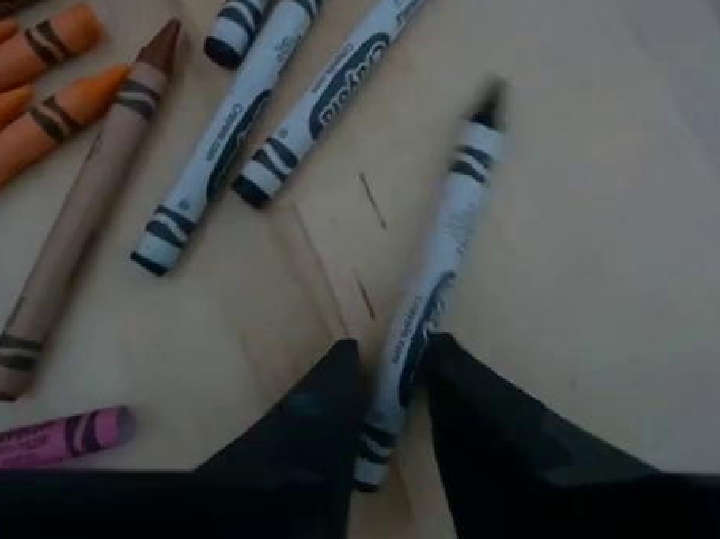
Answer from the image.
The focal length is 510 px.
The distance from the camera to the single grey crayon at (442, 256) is 10.2 cm.
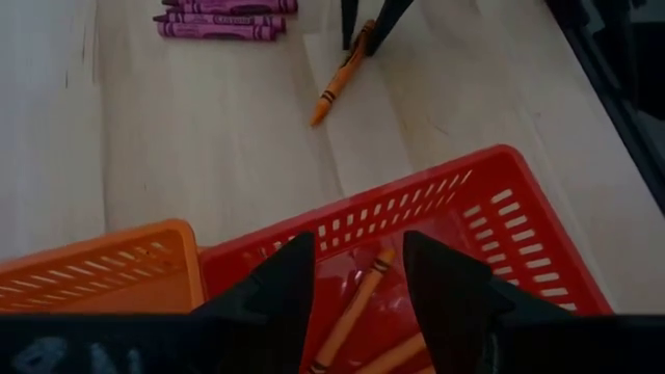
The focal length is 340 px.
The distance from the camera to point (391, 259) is 19.0 cm.
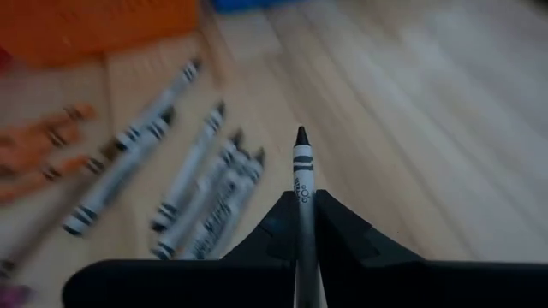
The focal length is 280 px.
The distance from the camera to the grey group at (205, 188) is 15.5 cm.
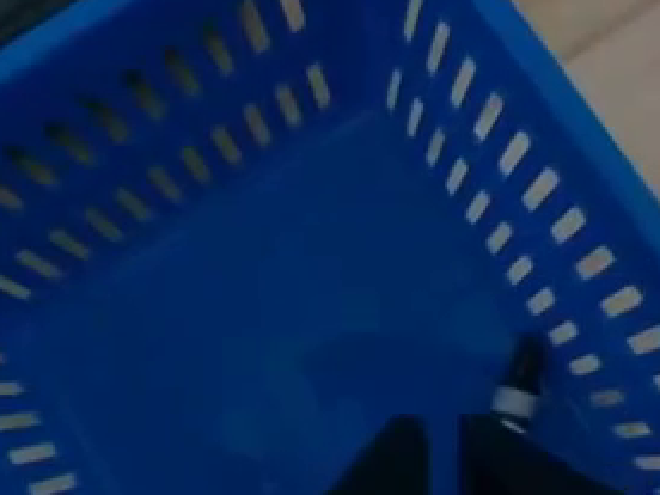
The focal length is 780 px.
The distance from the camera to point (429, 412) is 15.2 cm.
